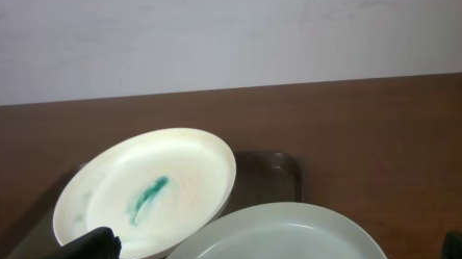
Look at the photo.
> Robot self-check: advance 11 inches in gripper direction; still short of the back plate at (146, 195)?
No
